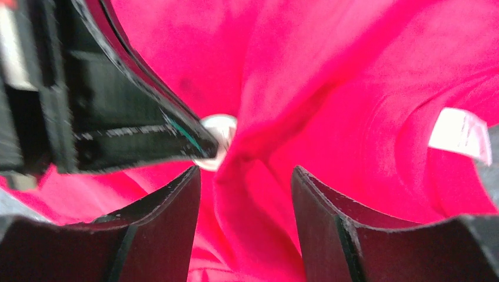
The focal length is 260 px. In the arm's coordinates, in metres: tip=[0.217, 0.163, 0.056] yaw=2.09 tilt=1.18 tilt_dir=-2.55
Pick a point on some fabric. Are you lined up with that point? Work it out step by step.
Fabric: at (336, 74)
Spot straight below the gripper: (256, 179)
Error right in the image ≈ 0.063 m
Error up in the image ≈ 0.074 m
Image right, in the arm's axes = (cos(yaw), sin(yaw)) = (cos(2.09), sin(2.09)) = (-0.496, 0.868)
Image up, in the arm's axes = (-sin(yaw), cos(yaw)) = (-0.868, -0.496)
Move = error right × image right + error up × image up = 0.063 × (-0.496, 0.868) + 0.074 × (-0.868, -0.496) = (-0.095, 0.018) m
New position = tip + move = (0.217, 0.163) + (-0.095, 0.018) = (0.122, 0.181) m
Distance to move = √((-0.095)² + 0.018²) = 0.097 m
Lined up (within 0.02 m)? 0.097 ≥ 0.02, so no
